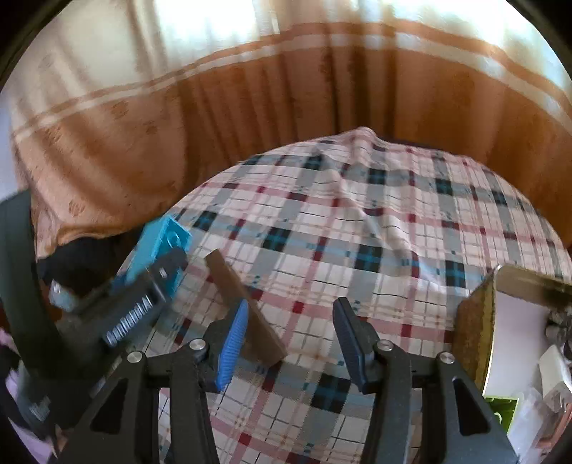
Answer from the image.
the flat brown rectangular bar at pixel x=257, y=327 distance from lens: 0.137 meters
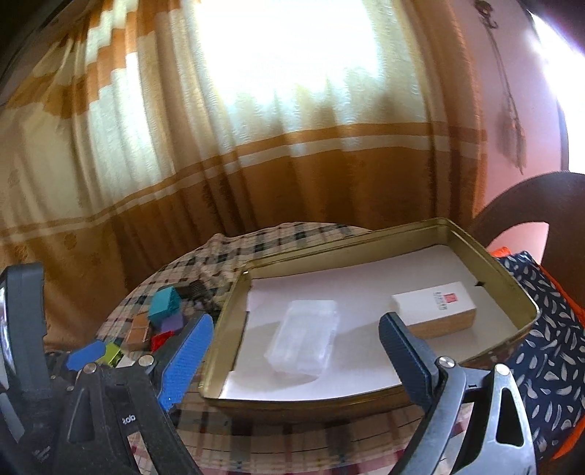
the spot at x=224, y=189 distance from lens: 0.700 meters
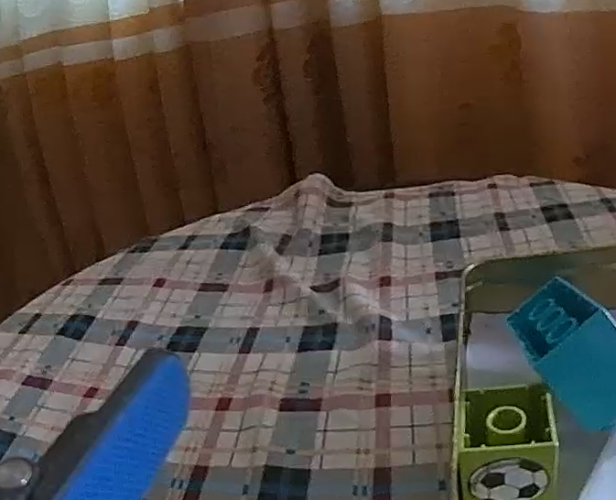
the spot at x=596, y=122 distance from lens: 0.517 meters
